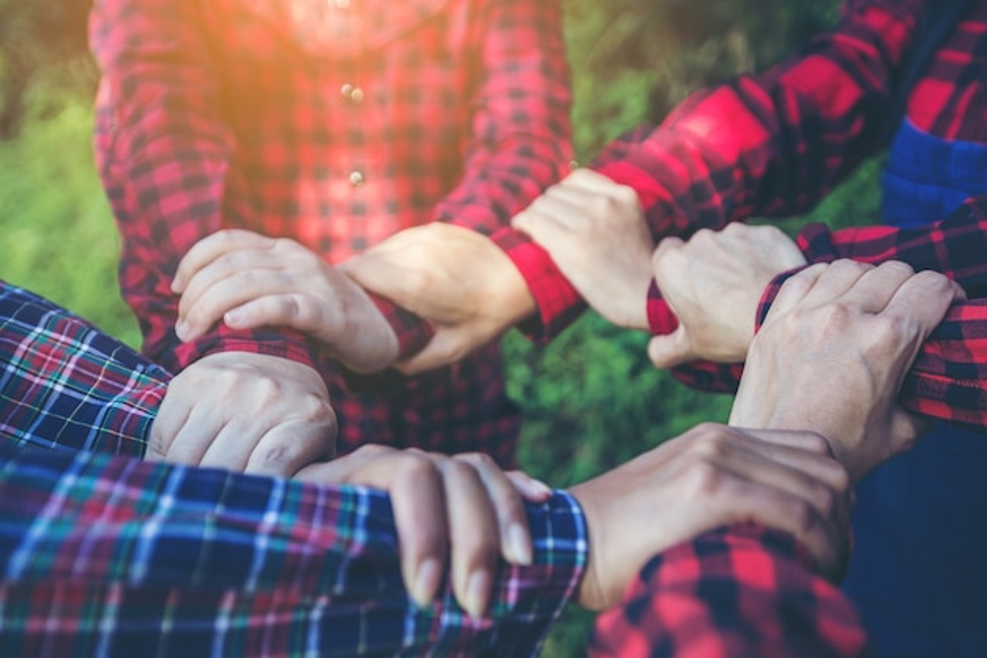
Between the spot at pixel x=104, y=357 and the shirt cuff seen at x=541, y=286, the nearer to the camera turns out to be the spot at pixel x=104, y=357.
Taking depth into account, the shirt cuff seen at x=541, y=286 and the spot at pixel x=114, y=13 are 387 mm apart.
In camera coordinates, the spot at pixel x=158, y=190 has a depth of 1031 mm.
